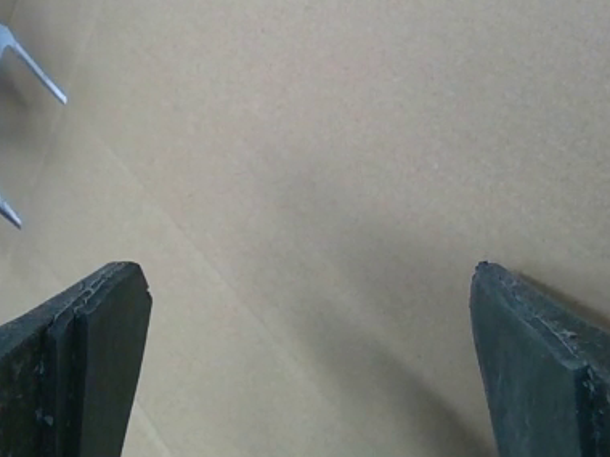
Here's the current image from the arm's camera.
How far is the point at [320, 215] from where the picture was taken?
Its depth is about 187 mm.
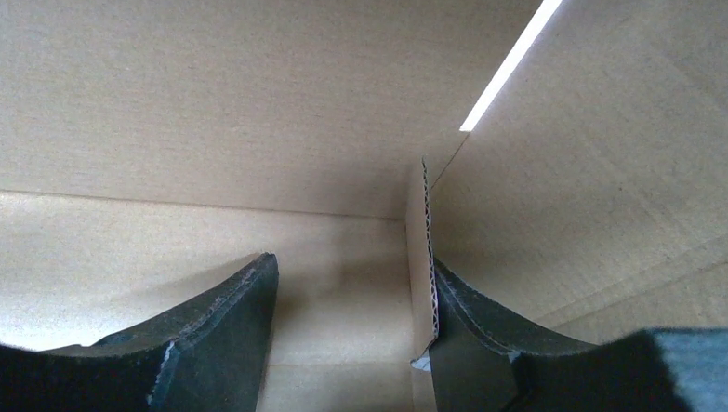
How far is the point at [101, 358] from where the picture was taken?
Its depth is about 48 mm.
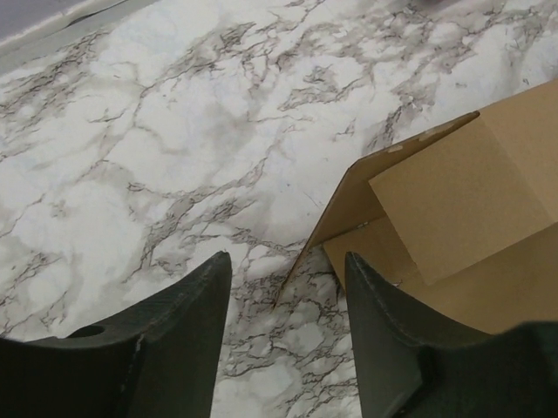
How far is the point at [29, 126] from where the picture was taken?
Its depth is about 338 mm.
